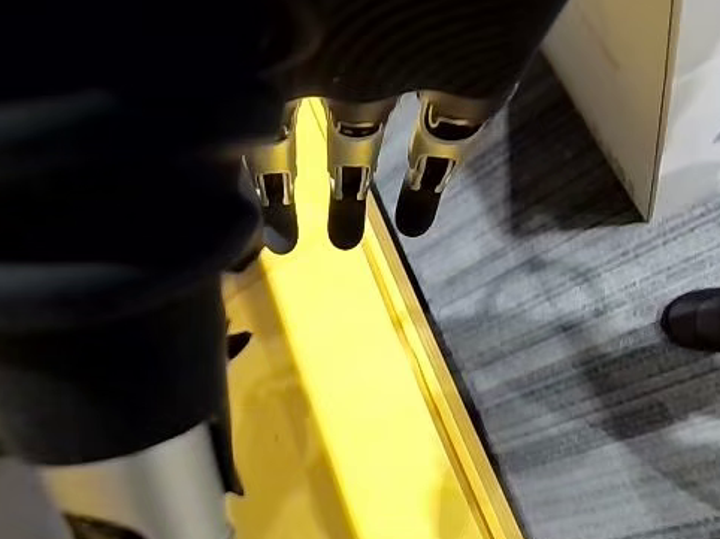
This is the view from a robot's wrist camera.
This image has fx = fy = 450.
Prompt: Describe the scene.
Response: A black robotic hand with metallic finger joints hangs over a bright yellow surface with a raised edge. To the right is a grey streaked floor with a pale, box-like object standing on it. A dark rounded object is partly visible at the right edge.

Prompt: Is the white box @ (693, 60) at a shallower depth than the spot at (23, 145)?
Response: No.

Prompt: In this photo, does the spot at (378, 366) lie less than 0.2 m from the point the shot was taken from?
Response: No.

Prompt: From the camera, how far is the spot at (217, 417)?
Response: 0.068 m.

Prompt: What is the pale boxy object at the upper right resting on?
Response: It is resting on the grey streaked floor.

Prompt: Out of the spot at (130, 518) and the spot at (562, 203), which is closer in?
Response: The spot at (130, 518).

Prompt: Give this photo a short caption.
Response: Robot hand above a yellow surface

